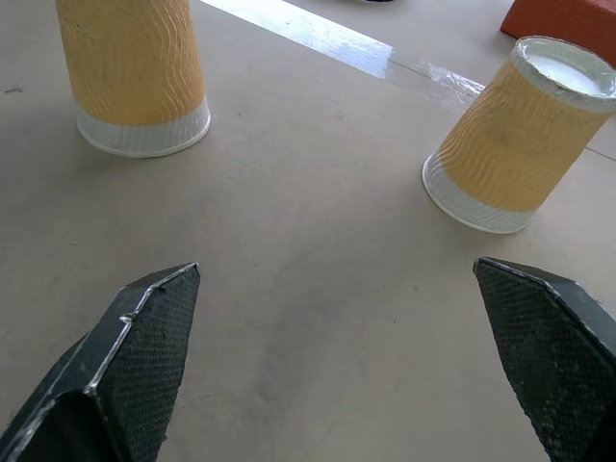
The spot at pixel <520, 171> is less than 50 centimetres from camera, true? yep
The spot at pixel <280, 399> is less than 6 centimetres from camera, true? nope
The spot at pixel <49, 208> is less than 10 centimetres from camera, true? nope
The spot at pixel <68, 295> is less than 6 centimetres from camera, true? nope
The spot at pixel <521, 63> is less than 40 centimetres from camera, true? yep
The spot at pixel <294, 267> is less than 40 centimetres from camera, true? yep
